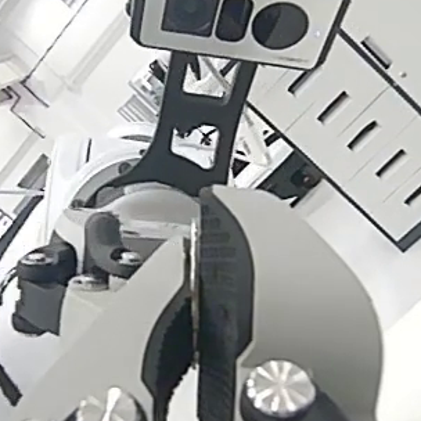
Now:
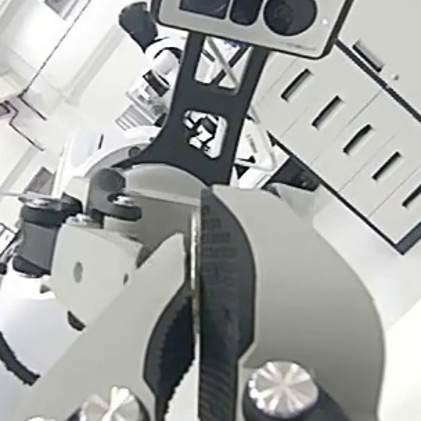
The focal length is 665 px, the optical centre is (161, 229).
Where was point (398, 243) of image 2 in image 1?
[399, 240]
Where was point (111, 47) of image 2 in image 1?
[116, 35]
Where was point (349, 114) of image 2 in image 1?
[355, 109]
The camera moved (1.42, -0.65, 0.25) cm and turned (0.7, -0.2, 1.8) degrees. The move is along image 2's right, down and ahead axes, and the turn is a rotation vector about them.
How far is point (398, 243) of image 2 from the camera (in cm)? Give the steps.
In image 1: (399, 240)
Lens distortion: small
Without the rotation = (399, 240) rotated by (-0.7, 0.2, -1.8) degrees = (402, 241)
Disparity in x = 402 − 398 = 4 px, too small to triangulate
Depth ≈ 228.9 cm
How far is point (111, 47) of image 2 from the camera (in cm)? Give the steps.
In image 1: (116, 35)
Lens distortion: small
Without the rotation = (116, 35) rotated by (-0.7, 0.2, -1.8) degrees = (113, 45)
Disparity in x = 113 − 111 = 2 px, too small to triangulate
Depth ≈ 548.1 cm
